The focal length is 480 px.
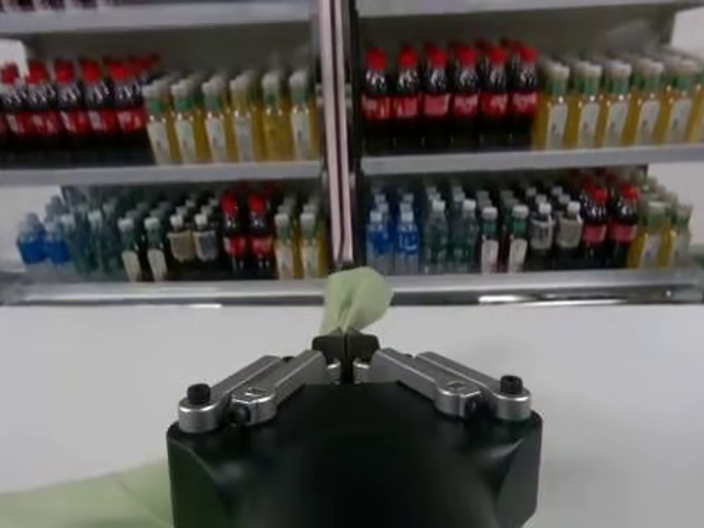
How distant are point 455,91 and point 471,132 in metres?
0.110

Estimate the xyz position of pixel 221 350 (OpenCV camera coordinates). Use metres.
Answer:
(-0.104, 0.070, 0.380)

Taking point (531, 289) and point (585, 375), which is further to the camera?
point (531, 289)

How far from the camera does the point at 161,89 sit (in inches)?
47.00

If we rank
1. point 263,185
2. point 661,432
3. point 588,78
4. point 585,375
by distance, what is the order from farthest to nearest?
point 263,185, point 588,78, point 585,375, point 661,432

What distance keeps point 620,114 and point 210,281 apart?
1.134 meters

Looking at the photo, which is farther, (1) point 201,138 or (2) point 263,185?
(2) point 263,185

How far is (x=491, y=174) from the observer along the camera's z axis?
143.2 centimetres

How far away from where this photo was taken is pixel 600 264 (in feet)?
4.182

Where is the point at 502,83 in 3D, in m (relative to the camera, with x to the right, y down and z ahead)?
(0.358, -0.427, 1.127)

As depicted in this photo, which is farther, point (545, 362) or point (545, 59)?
point (545, 59)

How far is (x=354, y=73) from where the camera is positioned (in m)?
1.077

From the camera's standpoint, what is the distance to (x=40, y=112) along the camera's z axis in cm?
119.6

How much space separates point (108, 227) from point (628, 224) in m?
1.400

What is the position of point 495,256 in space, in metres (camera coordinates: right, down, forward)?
(0.386, -0.021, 1.275)

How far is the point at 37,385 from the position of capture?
1.156 ft

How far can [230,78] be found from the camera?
125.1 centimetres

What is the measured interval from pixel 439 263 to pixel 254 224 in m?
0.513

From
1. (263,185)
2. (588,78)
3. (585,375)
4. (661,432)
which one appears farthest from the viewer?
(263,185)

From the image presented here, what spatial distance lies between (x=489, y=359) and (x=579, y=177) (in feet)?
3.867

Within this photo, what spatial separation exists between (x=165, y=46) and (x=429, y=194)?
2.923 ft

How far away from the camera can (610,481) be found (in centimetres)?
25.9

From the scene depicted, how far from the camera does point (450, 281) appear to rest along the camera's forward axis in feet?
4.111
